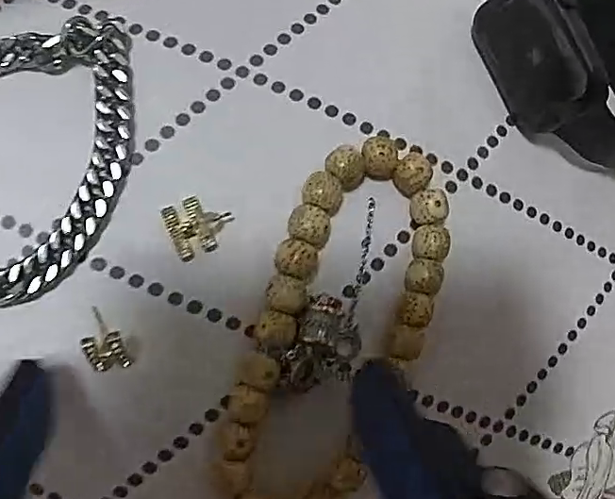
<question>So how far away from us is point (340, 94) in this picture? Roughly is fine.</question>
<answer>Close to 0.14 meters.</answer>
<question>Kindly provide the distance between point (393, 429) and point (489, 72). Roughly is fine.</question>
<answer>That's roughly 0.10 meters.</answer>
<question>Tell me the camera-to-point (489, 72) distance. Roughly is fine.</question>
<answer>Approximately 0.15 meters.</answer>
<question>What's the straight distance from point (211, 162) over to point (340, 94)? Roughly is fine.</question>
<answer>About 0.04 meters, straight-line.</answer>
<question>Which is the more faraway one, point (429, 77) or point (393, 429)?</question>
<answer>Point (429, 77), by depth.</answer>
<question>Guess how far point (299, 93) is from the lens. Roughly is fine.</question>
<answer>I'd say 0.14 meters.</answer>
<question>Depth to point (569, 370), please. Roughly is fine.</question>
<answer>The depth is 0.15 meters.</answer>
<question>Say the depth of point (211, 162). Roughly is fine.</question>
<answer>It's 0.13 meters away.</answer>
